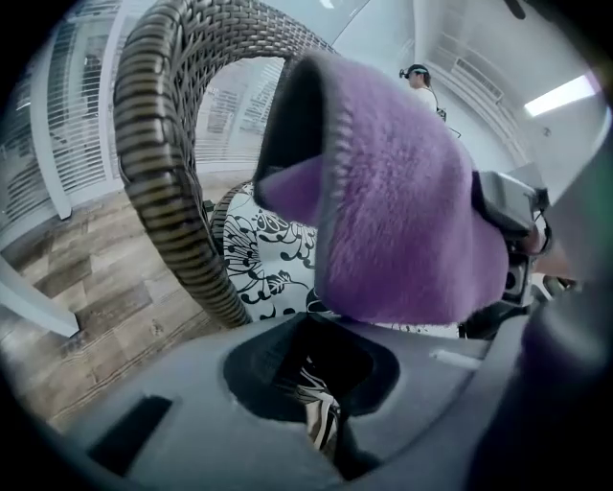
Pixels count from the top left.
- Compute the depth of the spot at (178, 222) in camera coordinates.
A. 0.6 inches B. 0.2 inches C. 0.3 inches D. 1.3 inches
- D.
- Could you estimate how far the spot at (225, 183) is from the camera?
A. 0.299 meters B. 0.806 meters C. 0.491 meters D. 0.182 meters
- B.
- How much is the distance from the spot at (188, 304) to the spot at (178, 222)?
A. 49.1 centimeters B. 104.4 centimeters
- A.
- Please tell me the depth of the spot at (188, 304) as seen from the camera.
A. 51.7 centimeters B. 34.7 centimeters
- B.
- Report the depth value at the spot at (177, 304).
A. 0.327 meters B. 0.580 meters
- A.
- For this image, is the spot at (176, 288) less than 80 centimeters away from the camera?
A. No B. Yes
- B.
